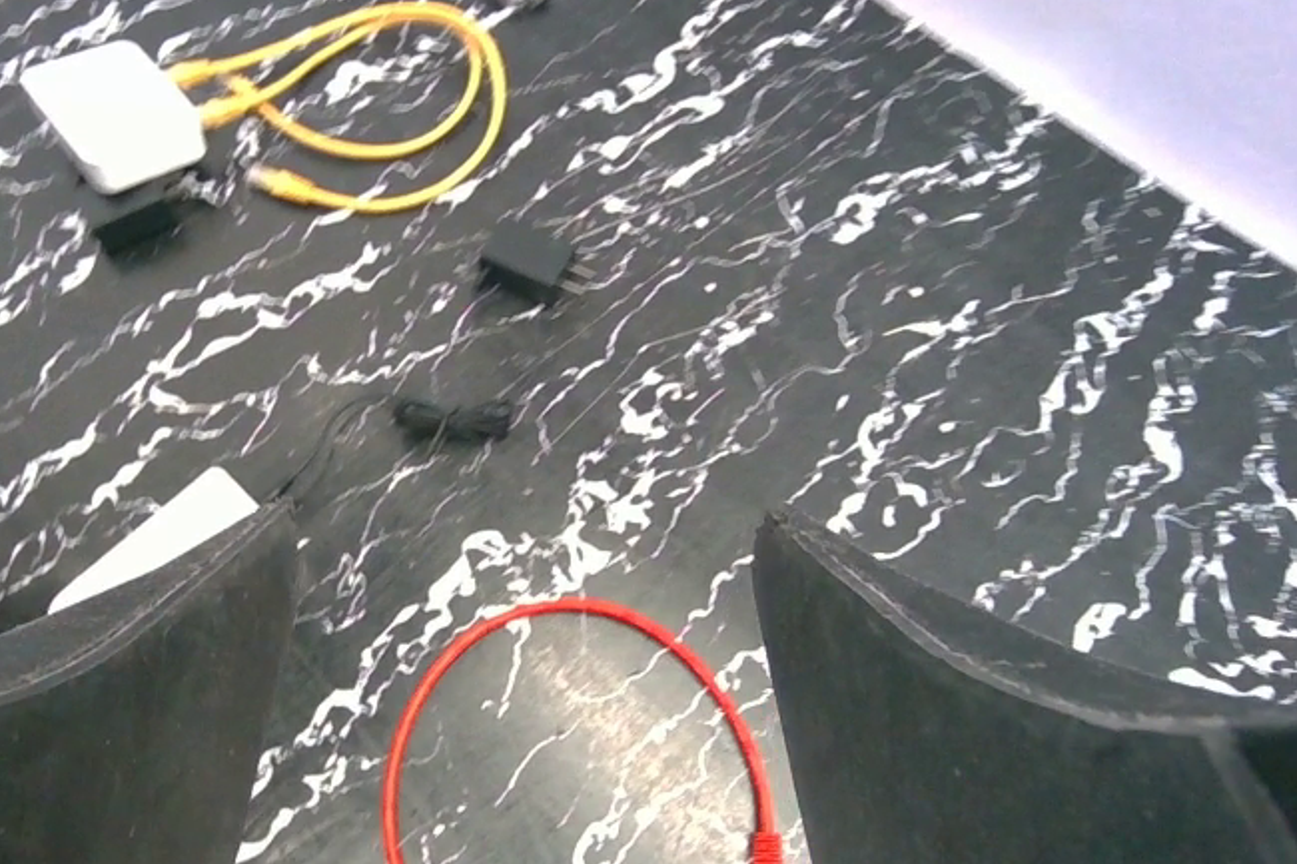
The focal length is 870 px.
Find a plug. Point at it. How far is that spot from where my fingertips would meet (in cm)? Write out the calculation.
Where the fingertips would meet: at (490, 512), depth ≈ 14.9 cm
Plug: at (531, 266), depth ≈ 49.4 cm
Forward = object depth − fingertip depth = 49.4 − 14.9 = 34.5 cm
Right of the fingertips ≈ 0.5 cm
Down from the fingertips ≈ -10.0 cm
Distance = √(forward² + right² + down²) = √(34.5² + 0.5² + (-10.0)²) = 35.9 cm
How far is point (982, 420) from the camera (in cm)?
48.5
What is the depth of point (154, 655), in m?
0.09
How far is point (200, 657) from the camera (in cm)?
10.3
